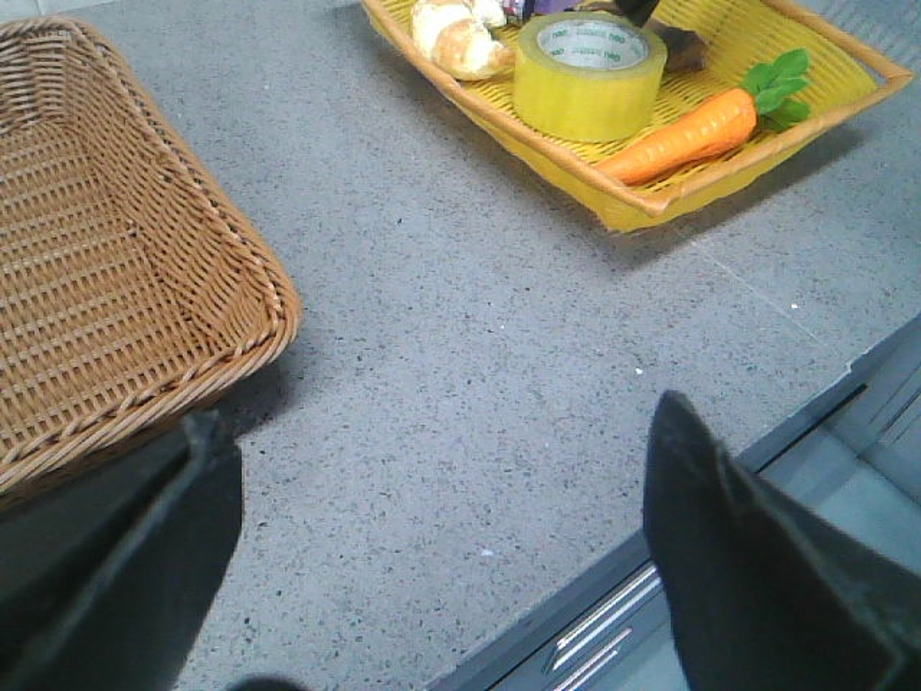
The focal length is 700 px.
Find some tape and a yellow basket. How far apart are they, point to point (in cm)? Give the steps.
Tape: at (602, 100), depth ≈ 49.9 cm
Yellow basket: at (746, 32), depth ≈ 58.5 cm
Difference across the image ≈ 15.7 cm
Depth difference = 58.5 − 49.9 = 8.6 cm
Distance = √(difference across the image² + depth difference²) = √(15.7² + 8.6²) = 17.9 cm
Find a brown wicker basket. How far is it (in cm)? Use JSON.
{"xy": [146, 295], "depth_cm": 38.7}
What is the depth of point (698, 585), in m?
0.095
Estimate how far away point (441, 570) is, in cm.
31.3
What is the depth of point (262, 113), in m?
0.539
